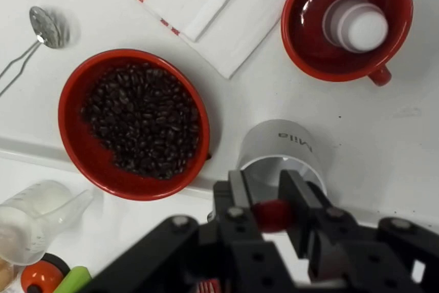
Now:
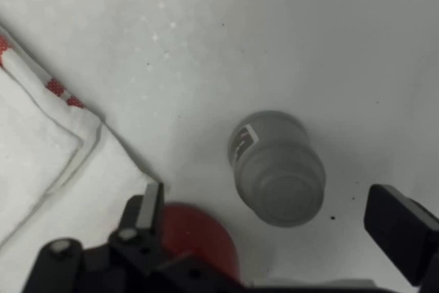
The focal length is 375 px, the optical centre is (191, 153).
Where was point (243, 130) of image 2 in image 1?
out of view
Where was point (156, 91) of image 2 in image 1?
out of view
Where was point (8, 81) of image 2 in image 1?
out of view
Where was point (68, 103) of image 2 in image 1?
out of view
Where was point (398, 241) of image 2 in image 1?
on the gripper
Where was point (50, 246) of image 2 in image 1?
on the gripper
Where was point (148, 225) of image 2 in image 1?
on the gripper
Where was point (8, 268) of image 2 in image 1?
[213, 40]
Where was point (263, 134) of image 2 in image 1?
out of view
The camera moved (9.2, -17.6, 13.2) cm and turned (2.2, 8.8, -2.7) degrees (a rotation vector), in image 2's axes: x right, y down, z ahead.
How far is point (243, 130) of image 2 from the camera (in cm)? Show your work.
In image 1: out of view, so can't triangulate
Depth by eye ≈ 19.8 cm
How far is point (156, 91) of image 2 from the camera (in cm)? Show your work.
In image 1: out of view, so can't triangulate
Depth by eye ≈ 21.2 cm
